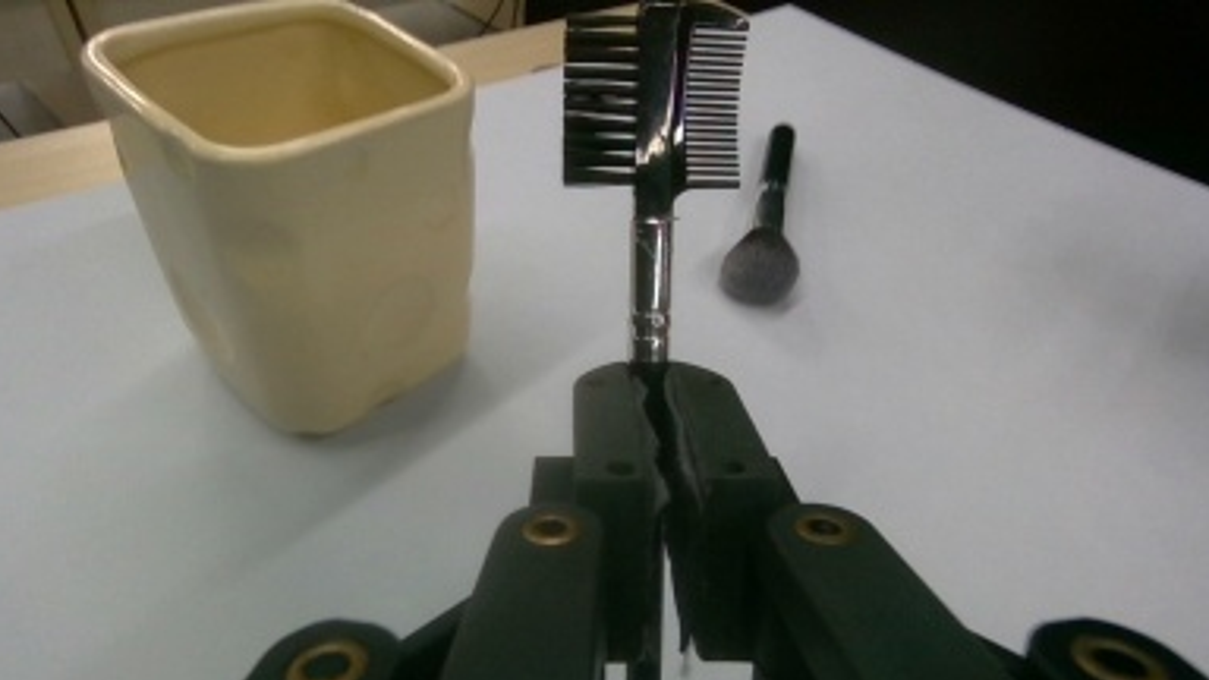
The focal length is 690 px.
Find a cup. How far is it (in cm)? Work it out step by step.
Position in the image: (288, 111)
Edge pixels: (158, 255), (466, 136)
Apparent size = √((466 − 158)² + (255 − 136)²) = 330 px
Actual size ≈ 9.9 cm
Depth = focal length × actual size / apparent size = 690 × 9.9 / 330 = 20.7 cm
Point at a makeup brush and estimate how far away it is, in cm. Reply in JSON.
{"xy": [760, 266], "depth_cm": 30.1}
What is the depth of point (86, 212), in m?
0.295
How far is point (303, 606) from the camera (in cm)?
19.4
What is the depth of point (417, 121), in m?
0.176
